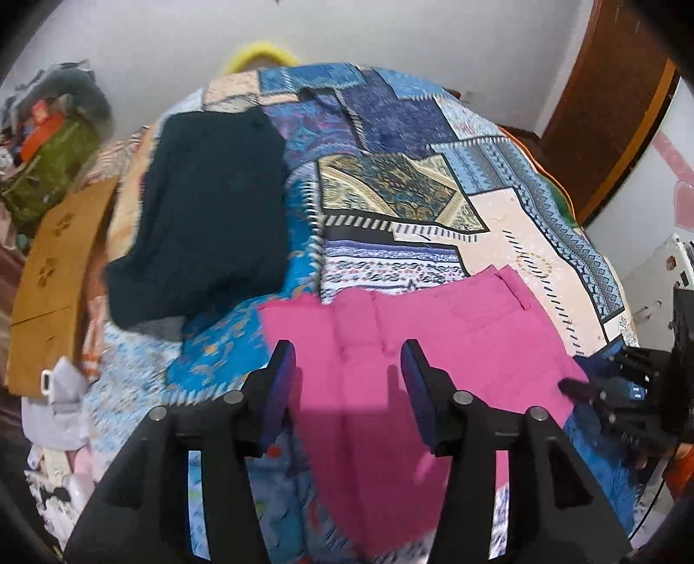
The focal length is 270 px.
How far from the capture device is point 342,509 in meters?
0.106

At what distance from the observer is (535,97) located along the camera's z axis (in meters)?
1.336

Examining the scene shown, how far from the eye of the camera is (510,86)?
4.154 ft

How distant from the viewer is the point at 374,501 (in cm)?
10.7

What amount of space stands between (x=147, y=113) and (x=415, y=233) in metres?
1.528

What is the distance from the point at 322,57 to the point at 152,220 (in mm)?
1283

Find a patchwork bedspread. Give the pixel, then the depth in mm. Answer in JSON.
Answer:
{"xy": [391, 195], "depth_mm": 318}

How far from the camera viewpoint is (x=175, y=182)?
276mm

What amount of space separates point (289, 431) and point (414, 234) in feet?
0.800

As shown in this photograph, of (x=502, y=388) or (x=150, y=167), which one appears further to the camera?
(x=150, y=167)

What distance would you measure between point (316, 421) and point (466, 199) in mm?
382

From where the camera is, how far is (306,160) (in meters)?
0.365

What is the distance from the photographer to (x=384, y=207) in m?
0.306

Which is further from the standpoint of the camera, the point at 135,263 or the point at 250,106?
the point at 250,106

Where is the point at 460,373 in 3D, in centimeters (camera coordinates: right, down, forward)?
(7.9, 6.6, 16.8)

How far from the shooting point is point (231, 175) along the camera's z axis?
0.276 m

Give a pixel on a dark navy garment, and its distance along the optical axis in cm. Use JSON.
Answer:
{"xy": [204, 217], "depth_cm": 25.2}

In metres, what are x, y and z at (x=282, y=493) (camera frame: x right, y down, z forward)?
(-0.038, 0.124, 0.114)

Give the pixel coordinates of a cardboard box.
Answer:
[48, 269]

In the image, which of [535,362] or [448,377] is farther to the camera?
[535,362]

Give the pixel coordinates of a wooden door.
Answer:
[607,109]
